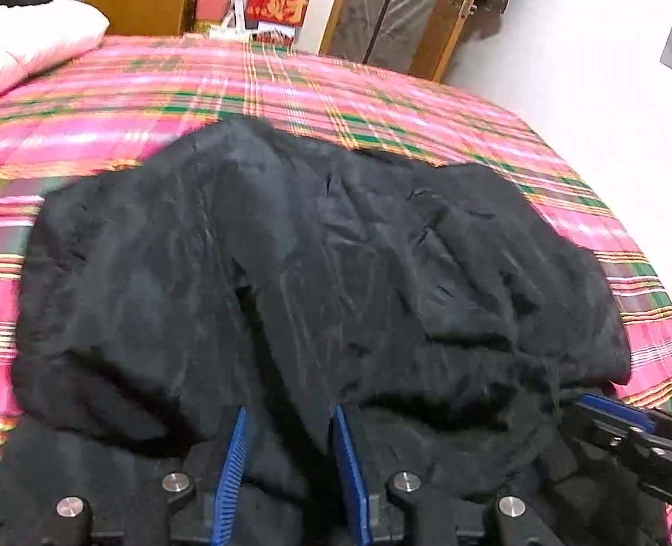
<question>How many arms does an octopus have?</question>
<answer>An octopus has eight arms.</answer>
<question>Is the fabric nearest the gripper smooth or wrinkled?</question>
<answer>Wrinkled</answer>
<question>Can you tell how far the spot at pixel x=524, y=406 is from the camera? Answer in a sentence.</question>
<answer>The estimated depth of the spot at pixel x=524, y=406 from the camera is 6.1 inches.</answer>
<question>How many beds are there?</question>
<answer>One bed</answer>
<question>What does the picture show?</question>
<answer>A robot gripper with blue-lined fingers is in front of a wrinkled black cloth item lying on a bed with a pink plaid cover.</answer>
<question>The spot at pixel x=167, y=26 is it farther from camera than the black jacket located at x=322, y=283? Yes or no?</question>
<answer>yes</answer>
